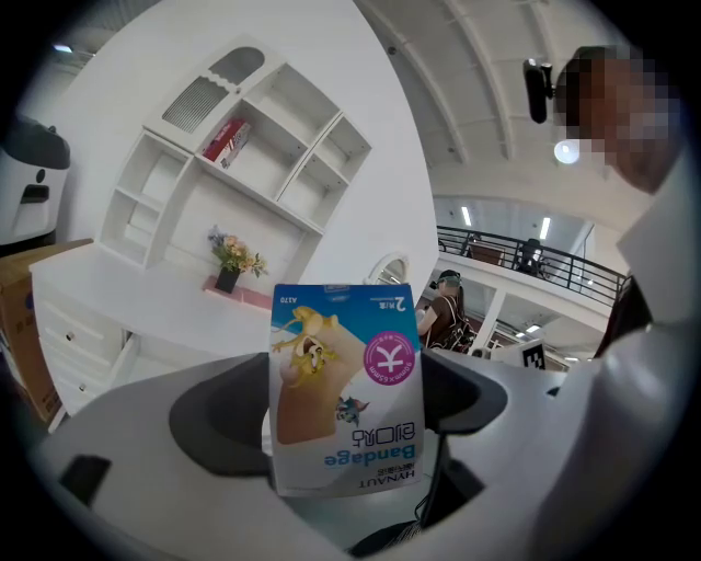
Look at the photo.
- The box seen at 345,395 is how far from the camera? (in millimetres)
- Roughly 78 mm.
- Is the spot at 425,176 out past 2200 mm from the camera? (Y/N)
- N
- What's the distance from my viewpoint to the spot at 203,250? (in millimetres)
- Around 707 mm.
- Give me the range from the camera to the spot at 353,139. (in millimetres)
- 837 mm, roughly.
- What's the straight distance from the spot at 446,213 over to the box seen at 345,395? (in millimetres)
- About 6375 mm, straight-line.
